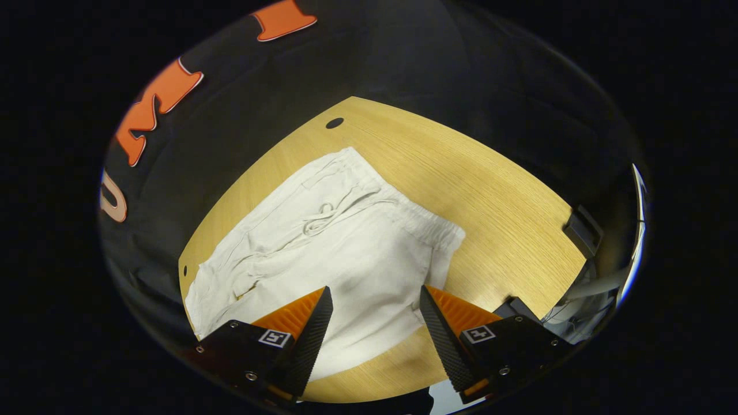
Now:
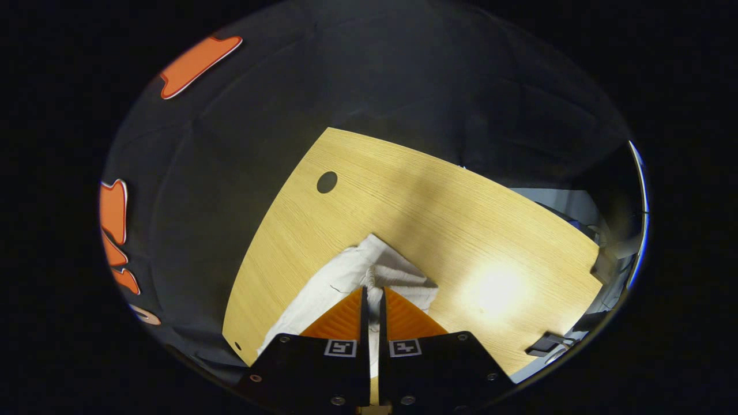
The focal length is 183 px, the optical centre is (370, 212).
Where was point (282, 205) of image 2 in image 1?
[294, 137]
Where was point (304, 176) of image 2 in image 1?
[319, 120]
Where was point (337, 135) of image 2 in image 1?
[358, 101]
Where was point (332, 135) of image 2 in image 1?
[354, 100]
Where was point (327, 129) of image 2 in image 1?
[351, 97]
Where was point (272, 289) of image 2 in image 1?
[252, 194]
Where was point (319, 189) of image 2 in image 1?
[327, 126]
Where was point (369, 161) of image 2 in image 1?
[370, 114]
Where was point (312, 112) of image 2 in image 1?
[344, 80]
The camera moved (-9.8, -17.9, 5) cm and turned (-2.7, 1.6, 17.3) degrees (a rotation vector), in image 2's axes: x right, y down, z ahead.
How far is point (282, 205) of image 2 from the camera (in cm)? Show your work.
Same point in image 1: (294, 137)
Lens distortion: too large to triangulate
Depth by eye ≈ 41.8 cm
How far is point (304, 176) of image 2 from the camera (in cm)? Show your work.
Same point in image 1: (319, 120)
Lens distortion: too large to triangulate
Depth by eye ≈ 41.9 cm
